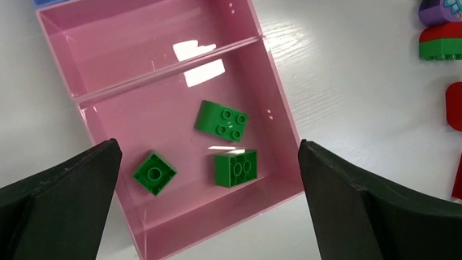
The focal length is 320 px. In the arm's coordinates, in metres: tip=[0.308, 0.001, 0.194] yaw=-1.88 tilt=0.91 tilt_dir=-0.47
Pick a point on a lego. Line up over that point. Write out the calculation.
Lego: pixel (155, 173)
Where the gripper would land: (178, 129)
Gap right in the image ~ -0.023 m
Gap up in the image ~ -0.042 m
Image right, in the arm's axes = (cos(yaw), sin(yaw)) = (cos(-1.88), sin(-1.88)) = (-0.304, -0.953)
Image up, in the arm's axes = (-sin(yaw), cos(yaw)) = (0.953, -0.304)
Move = gap right * image right + gap up * image up = -0.023 * (-0.304, -0.953) + (-0.042) * (0.953, -0.304) = (-0.033, 0.035) m
Goal = tip + move = (0.308, 0.001) + (-0.033, 0.035) = (0.275, 0.036) m
Distance to move = sqrt((-0.033)**2 + 0.035**2) = 0.048 m
Lined up before the move (within 0.02 m)? 0.048 >= 0.02, so no
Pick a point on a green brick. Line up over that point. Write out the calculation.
Green brick: pixel (220, 120)
Where the gripper would land: (178, 129)
Gap right in the image ~ 0.041 m
Gap up in the image ~ 0.009 m
Image right, in the arm's axes = (cos(yaw), sin(yaw)) = (cos(-1.88), sin(-1.88)) = (-0.304, -0.953)
Image up, in the arm's axes = (-sin(yaw), cos(yaw)) = (0.953, -0.304)
Move = gap right * image right + gap up * image up = 0.041 * (-0.304, -0.953) + 0.009 * (0.953, -0.304) = (-0.004, -0.042) m
Goal = tip + move = (0.308, 0.001) + (-0.004, -0.042) = (0.304, -0.041) m
Distance to move = sqrt((-0.004)**2 + (-0.042)**2) = 0.042 m
Lined up before the move (within 0.02 m)? 0.042 >= 0.02, so no
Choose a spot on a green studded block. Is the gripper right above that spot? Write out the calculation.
Green studded block: pixel (440, 49)
Where the gripper would land: (178, 129)
Gap right in the image ~ 0.308 m
Gap up in the image ~ 0.091 m
Image right, in the arm's axes = (cos(yaw), sin(yaw)) = (cos(-1.88), sin(-1.88)) = (-0.304, -0.953)
Image up, in the arm's axes = (-sin(yaw), cos(yaw)) = (0.953, -0.304)
Move = gap right * image right + gap up * image up = 0.308 * (-0.304, -0.953) + 0.091 * (0.953, -0.304) = (-0.007, -0.321) m
Goal = tip + move = (0.308, 0.001) + (-0.007, -0.321) = (0.301, -0.320) m
Distance to move = sqrt((-0.007)**2 + (-0.321)**2) = 0.321 m
Lined up (within 0.02 m)? 0.321 >= 0.02, so no
